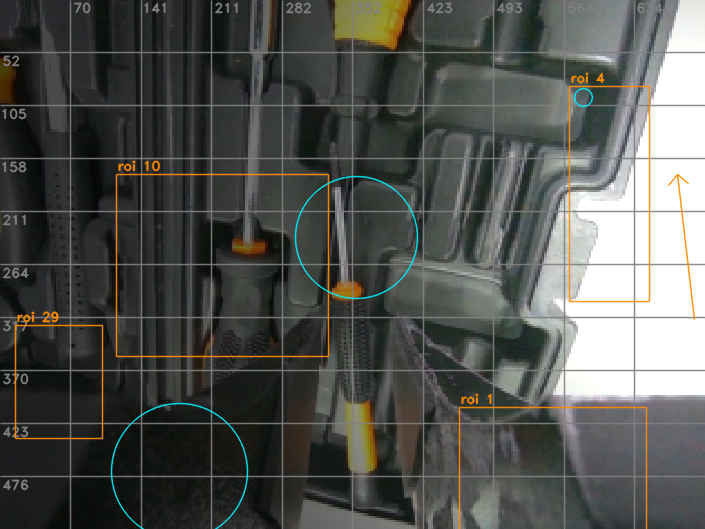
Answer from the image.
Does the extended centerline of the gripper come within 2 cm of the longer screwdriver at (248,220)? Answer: no
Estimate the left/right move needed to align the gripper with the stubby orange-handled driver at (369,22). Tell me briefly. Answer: 0.4 cm to the right, more or less.
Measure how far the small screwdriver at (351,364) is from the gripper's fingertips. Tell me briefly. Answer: 1.8 cm from the fingertips.
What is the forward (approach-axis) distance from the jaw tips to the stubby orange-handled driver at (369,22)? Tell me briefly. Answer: Something like 5.8 cm.
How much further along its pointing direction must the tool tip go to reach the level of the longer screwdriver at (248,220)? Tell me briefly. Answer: The longer screwdriver at (248,220): 3.7 cm.
